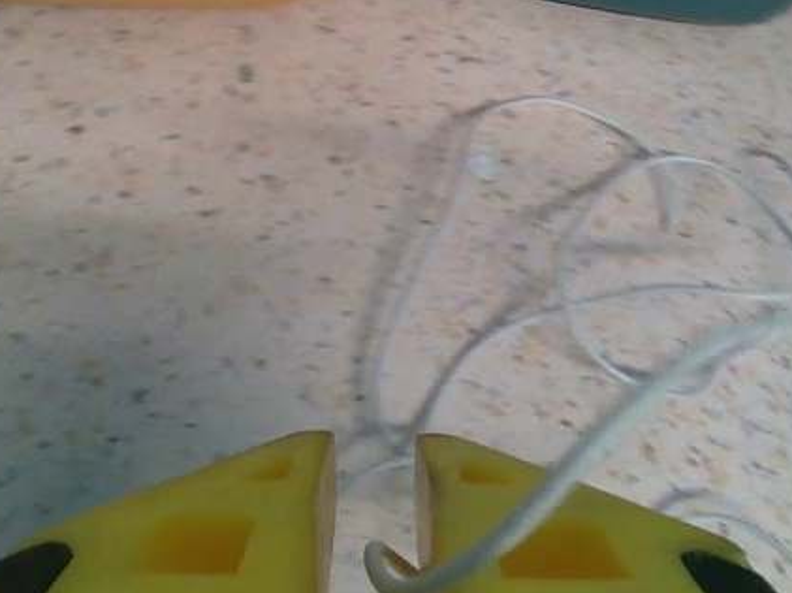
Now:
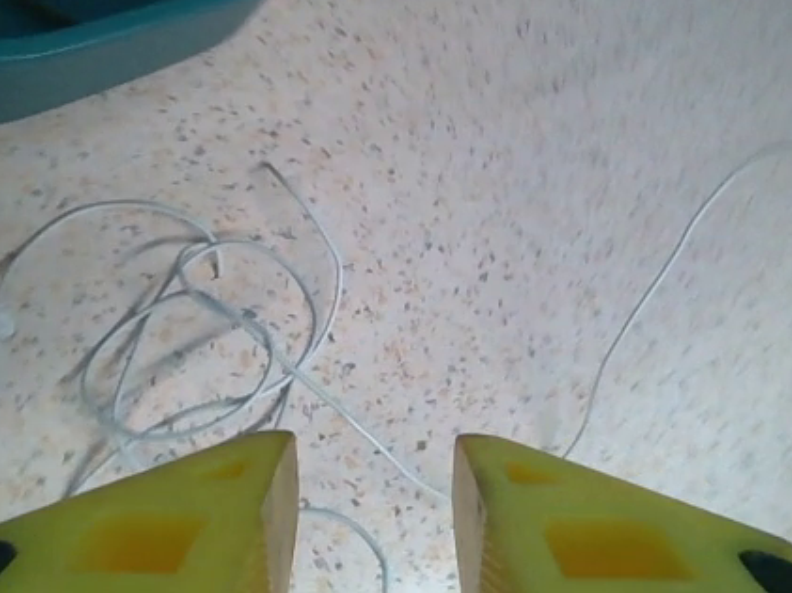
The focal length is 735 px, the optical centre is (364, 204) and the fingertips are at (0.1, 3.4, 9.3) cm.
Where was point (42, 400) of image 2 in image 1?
[496, 254]
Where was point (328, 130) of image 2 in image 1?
out of view
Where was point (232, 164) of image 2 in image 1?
[722, 141]
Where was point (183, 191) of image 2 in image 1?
[672, 140]
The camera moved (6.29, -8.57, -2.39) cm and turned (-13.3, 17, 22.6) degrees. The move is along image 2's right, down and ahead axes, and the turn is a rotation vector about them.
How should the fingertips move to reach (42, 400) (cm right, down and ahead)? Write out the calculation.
Same point in image 1: (496, 254)
Lens distortion: small
Corrected for the turn = (496, 254) rotated by (13.3, -17, -22.6) degrees = (256, 74)
Parallax in y = 74 - 400 = -326 px
Pixels from centre = 74 - 204 = -130 px
Depth = (focal length · move down - pixels from centre · move ahead) / parallax = (735 · (-8.57) - (-130) · (-2.39)) / (-326) = (-6298.95 - 310.7) / (-326) = -6609.65 / (-326) = 20.3 cm
Right of the camera = (x - centre x) · depth / focal length = (42 - 364) · 20.3 / 735 = -8.9 cm
Down from the camera = (y - centre y) · depth / focal length = (400 - 204) · 20.3 / 735 = 5.4 cm
From the fingertips = (right, down, depth) - fingertips = (-8.9, 5.4, 20.3) - (0.1, 3.4, 9.3) = (-9.0, 2.0, 11.0) cm
Between the fingers? no
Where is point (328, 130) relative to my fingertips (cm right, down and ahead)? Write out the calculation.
Same point in image 1: out of view, so can't triangulate
Depth by eye ≈ 27.7 cm
Right of the camera = (x - centre x) · depth / focal length = (328 - 364) · 27.7 / 735 = -1.4 cm
Down from the camera = (y - centre y) · depth / focal length = (130 - 204) · 27.7 / 735 = -2.8 cm
From the fingertips = (right, down, depth) - fingertips = (-1.4, -2.8, 27.7) - (0.1, 3.4, 9.3) = (-1.5, -6.2, 18.4) cm
Between the fingers? no
